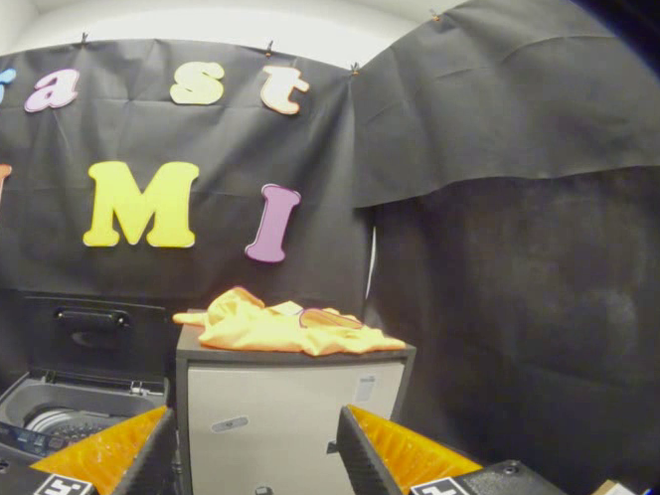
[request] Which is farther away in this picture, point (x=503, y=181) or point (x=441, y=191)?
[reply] point (x=441, y=191)
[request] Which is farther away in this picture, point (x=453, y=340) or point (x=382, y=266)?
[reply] point (x=382, y=266)
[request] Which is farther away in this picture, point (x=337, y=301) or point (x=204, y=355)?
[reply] point (x=337, y=301)
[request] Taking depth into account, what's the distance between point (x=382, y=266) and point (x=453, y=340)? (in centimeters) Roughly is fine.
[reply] 41
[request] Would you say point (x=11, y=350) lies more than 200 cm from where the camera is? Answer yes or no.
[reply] No.
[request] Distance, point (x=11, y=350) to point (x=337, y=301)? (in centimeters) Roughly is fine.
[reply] 123
